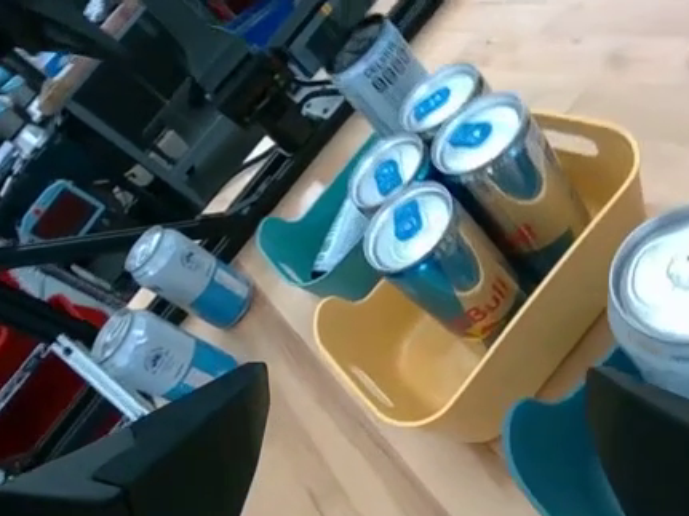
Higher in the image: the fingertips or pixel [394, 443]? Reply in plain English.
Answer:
The fingertips are higher in the image.
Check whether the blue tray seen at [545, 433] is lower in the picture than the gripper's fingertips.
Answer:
Yes.
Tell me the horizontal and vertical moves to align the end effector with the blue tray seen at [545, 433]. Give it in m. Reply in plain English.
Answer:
0.068 meters to the right and 0.092 meters down to line up with the blue tray seen at [545, 433].
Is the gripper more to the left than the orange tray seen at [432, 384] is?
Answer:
Yes
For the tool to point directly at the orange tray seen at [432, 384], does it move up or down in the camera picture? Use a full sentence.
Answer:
Head down to aim at the orange tray seen at [432, 384].
